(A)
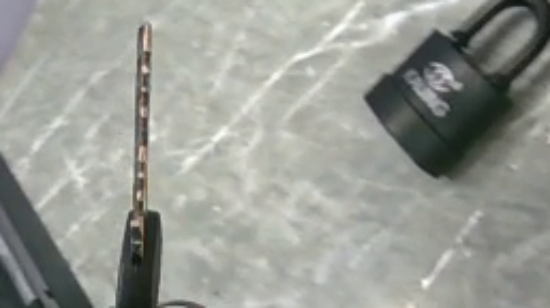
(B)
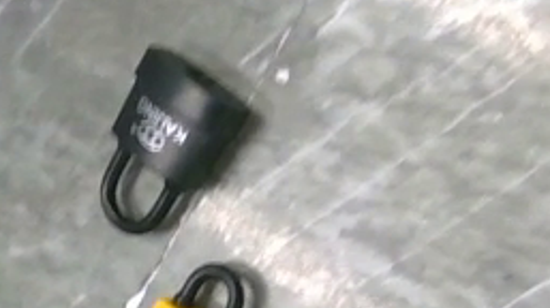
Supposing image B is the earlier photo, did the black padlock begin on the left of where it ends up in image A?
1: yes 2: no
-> 1: yes
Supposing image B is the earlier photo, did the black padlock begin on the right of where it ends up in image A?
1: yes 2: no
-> 2: no
